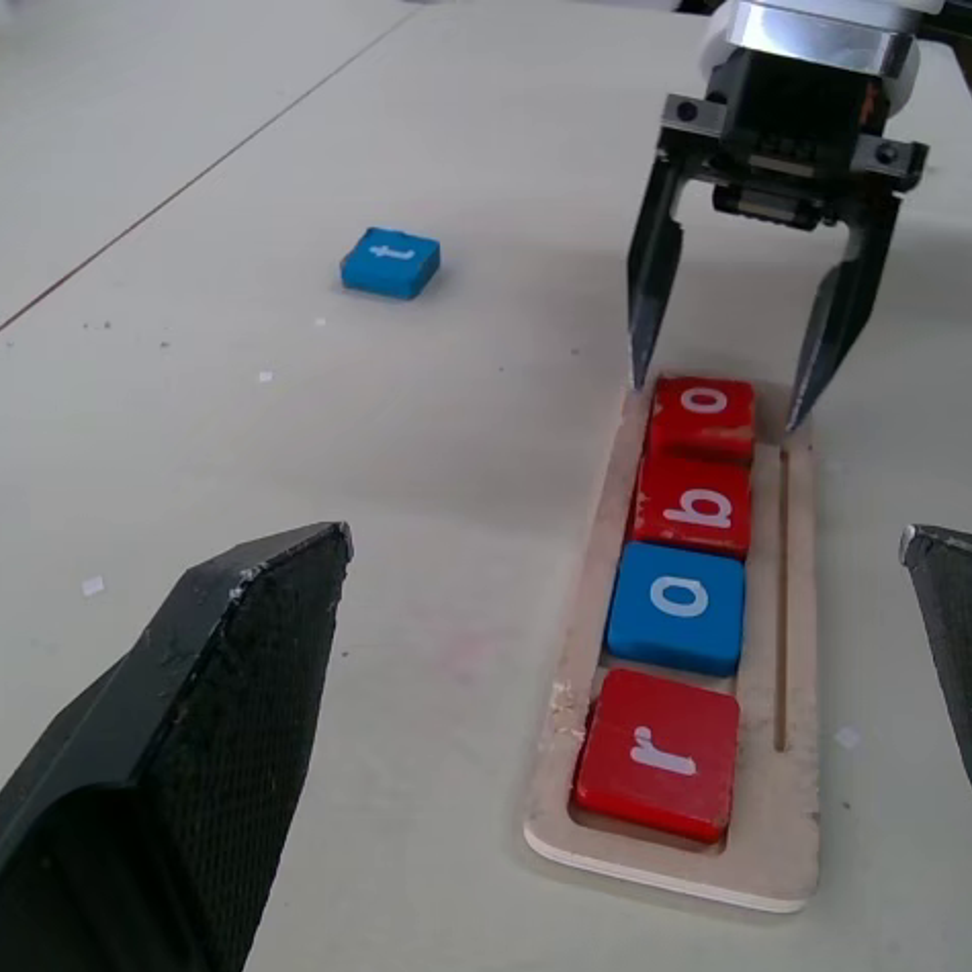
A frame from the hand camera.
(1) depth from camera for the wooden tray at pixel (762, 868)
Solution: It's about 15.7 cm away.
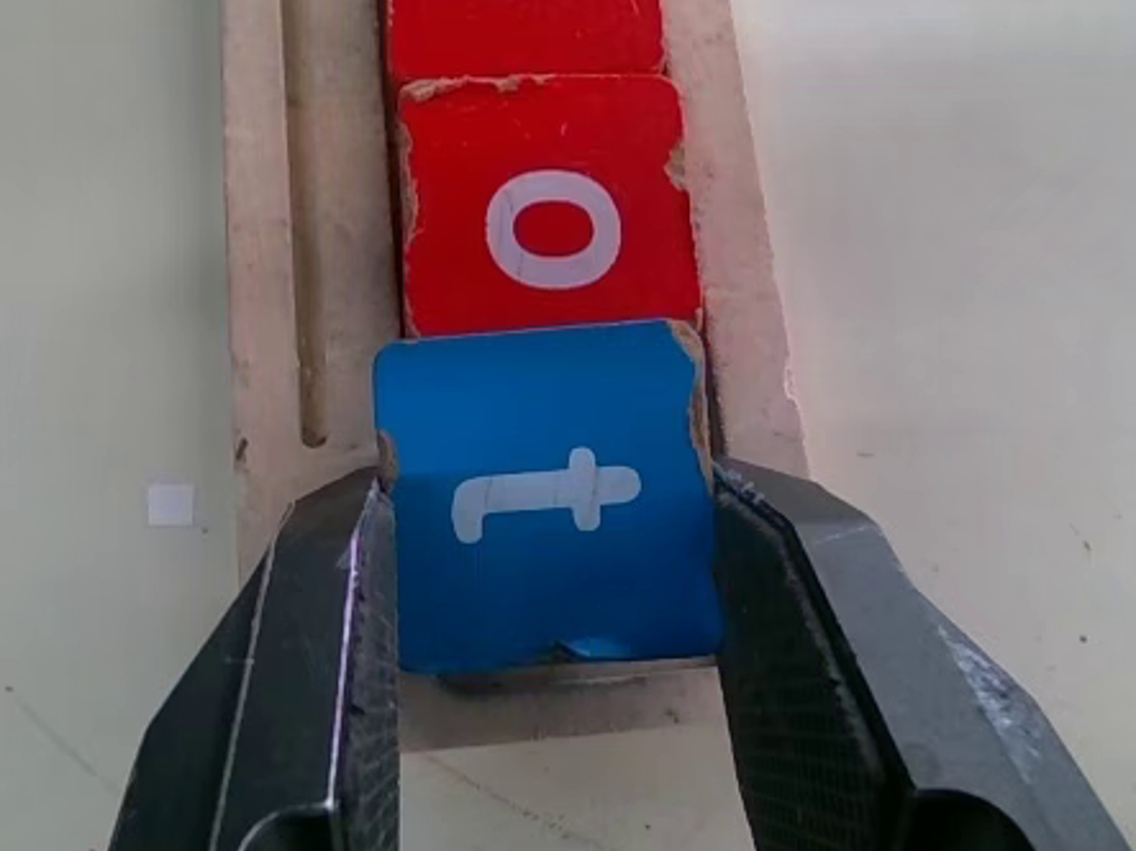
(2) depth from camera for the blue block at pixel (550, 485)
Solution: It's about 9.4 cm away.
